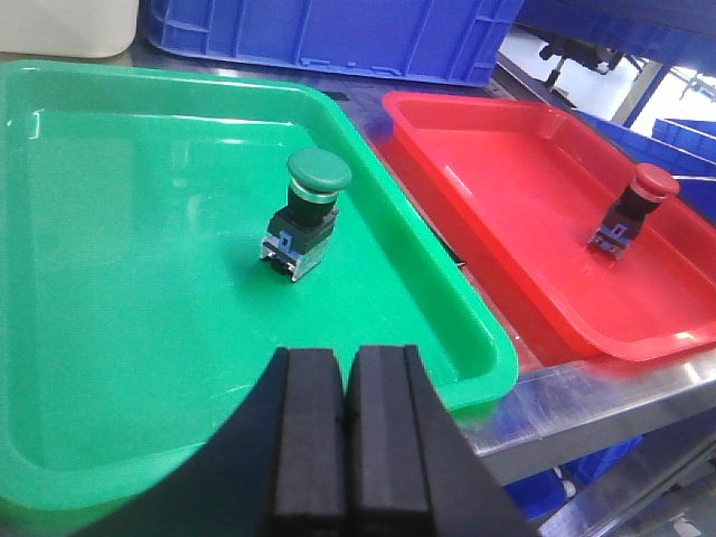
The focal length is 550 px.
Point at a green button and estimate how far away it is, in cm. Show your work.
Location: (319, 170)
Edges: (289, 170), (350, 170)
Size in pixels = 350 − 289 = 61 px
Physical size ≈ 3.6 cm
Distance from the camera = focal length × physical size ÷ size in pixels = 550 × 3.6 ÷ 61 = 32.5 cm
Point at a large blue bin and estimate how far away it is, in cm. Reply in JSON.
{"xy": [414, 39], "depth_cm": 61.5}
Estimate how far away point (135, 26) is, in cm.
50.5
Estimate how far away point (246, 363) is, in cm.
28.8
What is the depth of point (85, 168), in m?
0.368
